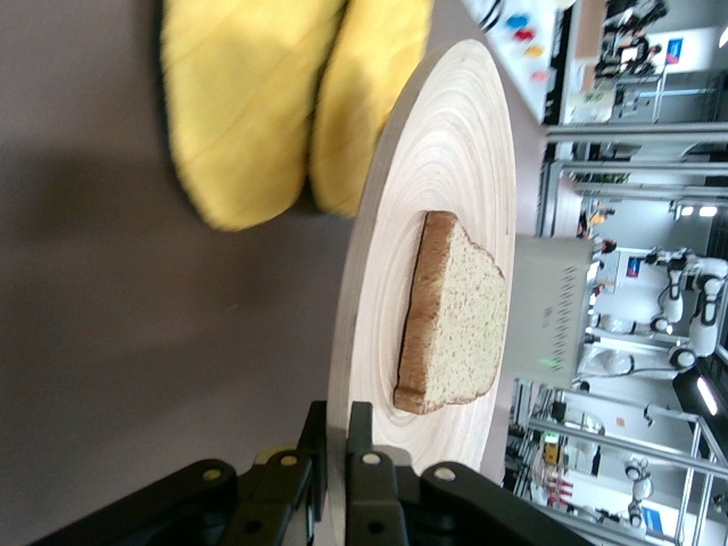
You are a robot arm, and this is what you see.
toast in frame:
YES
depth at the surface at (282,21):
22.8 centimeters
